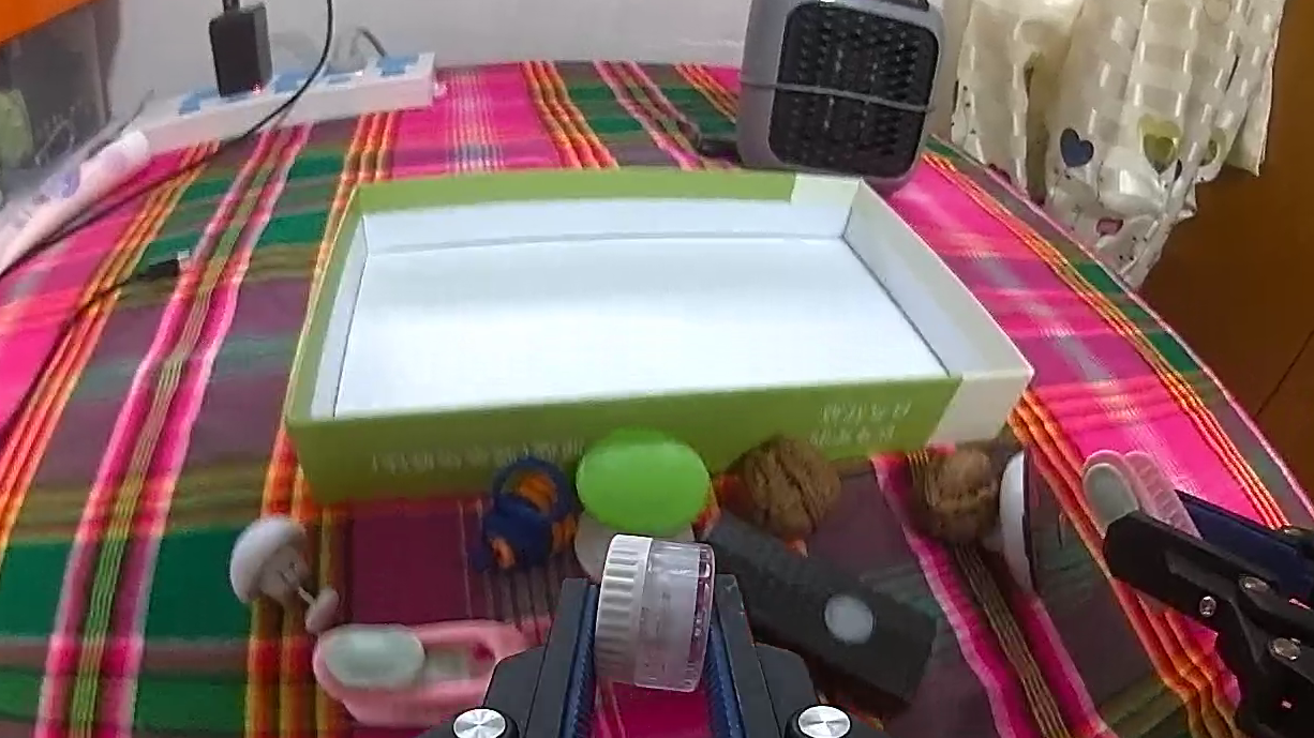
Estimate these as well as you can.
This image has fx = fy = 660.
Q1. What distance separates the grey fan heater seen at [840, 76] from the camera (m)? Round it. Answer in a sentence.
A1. The grey fan heater seen at [840, 76] is at a depth of 0.31 metres.

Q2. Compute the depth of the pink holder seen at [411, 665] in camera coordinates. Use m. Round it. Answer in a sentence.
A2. The pink holder seen at [411, 665] is at a depth of 0.13 metres.

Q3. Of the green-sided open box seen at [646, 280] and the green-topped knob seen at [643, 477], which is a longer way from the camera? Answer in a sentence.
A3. Of the two, the green-sided open box seen at [646, 280] and the green-topped knob seen at [643, 477], the farther is the green-sided open box.

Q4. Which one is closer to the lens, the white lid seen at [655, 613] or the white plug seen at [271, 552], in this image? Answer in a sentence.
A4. Between the white lid seen at [655, 613] and the white plug seen at [271, 552], the one that comes first in depth is the white lid.

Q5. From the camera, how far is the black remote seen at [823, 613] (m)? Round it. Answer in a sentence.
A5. In this image, the depth of the black remote seen at [823, 613] is roughly 0.15 metres.

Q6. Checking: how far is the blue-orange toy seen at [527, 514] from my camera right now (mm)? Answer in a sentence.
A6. The blue-orange toy seen at [527, 514] appears at a camera distance of 166 millimetres.

